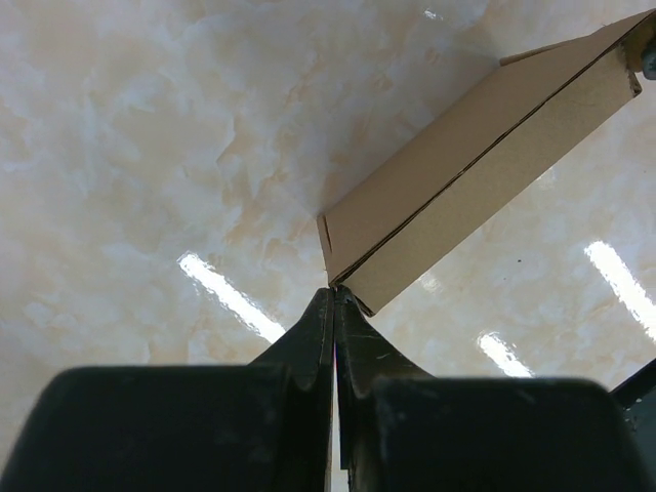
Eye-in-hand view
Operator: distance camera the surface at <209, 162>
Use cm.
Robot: 22.0
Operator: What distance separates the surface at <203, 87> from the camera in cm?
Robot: 20.8
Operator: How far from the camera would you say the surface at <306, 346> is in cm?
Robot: 9.0
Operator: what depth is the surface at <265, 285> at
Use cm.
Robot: 24.4
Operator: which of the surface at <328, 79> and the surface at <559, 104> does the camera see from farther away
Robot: surface at <328, 79>
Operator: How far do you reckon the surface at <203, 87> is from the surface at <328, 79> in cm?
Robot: 6.6
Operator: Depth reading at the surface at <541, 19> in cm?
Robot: 21.0
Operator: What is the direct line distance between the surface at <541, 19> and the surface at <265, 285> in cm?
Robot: 21.2
